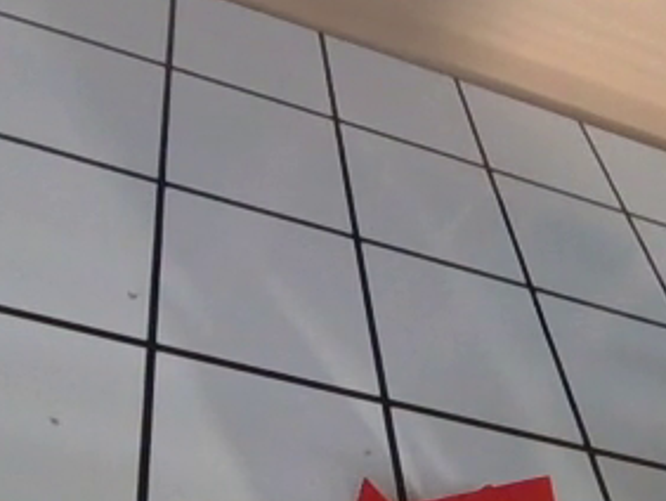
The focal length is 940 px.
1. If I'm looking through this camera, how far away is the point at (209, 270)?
about 39.5 cm
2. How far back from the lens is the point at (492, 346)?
about 44.5 cm
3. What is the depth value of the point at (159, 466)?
about 31.4 cm
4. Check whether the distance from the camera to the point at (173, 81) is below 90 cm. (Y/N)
Y
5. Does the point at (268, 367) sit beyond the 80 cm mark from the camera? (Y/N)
N
